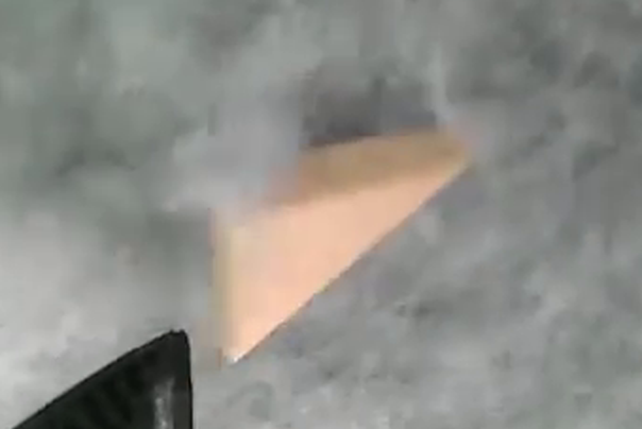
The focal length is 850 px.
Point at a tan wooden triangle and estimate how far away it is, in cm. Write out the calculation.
Pixel: (348, 193)
Endpoints: (219, 296), (415, 133)
Size in the image = √((415 - 219)² + (296 - 133)²) = 255 px
Actual size ≈ 3.8 cm
Distance = focal length · actual size / size in the image = 850 · 3.8 / 255 = 12.7 cm
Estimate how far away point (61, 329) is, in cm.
13.2
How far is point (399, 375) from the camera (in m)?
0.142
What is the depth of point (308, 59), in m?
0.111
